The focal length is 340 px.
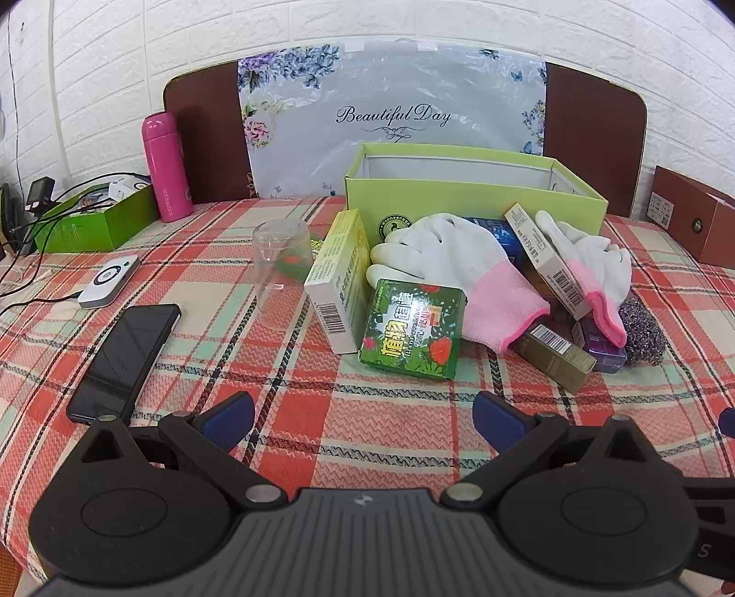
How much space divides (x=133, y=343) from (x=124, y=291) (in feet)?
0.398

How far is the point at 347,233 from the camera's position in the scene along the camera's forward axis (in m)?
0.270

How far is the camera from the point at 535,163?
0.406m

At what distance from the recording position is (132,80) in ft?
1.449

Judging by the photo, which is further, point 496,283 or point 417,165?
point 417,165

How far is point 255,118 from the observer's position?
1.546 feet

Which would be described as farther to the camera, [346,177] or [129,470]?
[346,177]

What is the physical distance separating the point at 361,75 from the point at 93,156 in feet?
2.064

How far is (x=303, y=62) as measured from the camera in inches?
16.32

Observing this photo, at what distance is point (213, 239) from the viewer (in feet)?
1.382

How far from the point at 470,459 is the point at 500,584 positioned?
155 millimetres

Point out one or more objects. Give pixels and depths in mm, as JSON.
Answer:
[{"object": "steel scourer", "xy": [643, 331], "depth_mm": 217}, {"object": "olive box", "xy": [556, 354], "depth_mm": 213}, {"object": "yellow-white medicine box", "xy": [340, 276], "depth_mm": 236}, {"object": "dark green flowered box", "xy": [414, 331], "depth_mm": 226}, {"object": "pink bottle", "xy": [168, 168], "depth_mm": 475}, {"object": "open light-green box", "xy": [473, 202], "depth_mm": 306}]

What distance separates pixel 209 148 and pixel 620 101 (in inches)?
28.35

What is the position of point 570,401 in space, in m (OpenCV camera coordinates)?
(0.147, 0.064, 0.203)

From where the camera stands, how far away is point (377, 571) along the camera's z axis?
0.041 meters

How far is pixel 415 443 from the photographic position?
0.190 metres

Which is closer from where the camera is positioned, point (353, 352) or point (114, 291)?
point (353, 352)

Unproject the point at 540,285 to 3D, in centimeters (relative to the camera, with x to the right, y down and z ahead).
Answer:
(15.5, -2.2, 26.8)
